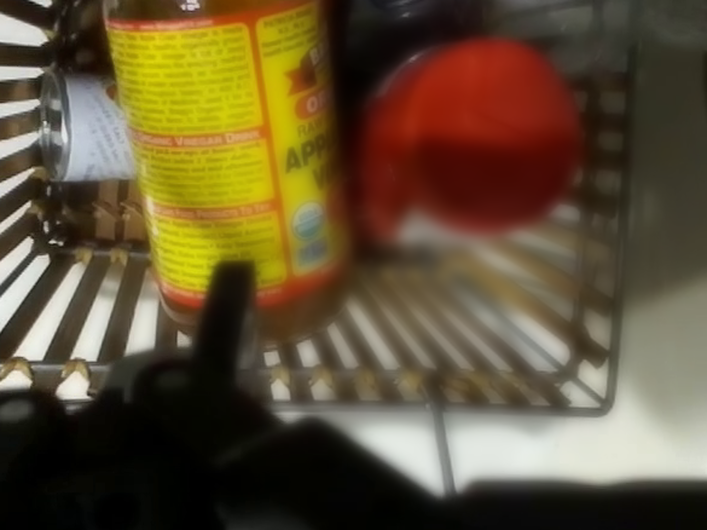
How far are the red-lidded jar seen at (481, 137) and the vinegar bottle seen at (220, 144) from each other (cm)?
8.4cm.
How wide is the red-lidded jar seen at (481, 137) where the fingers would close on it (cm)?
7.7cm.
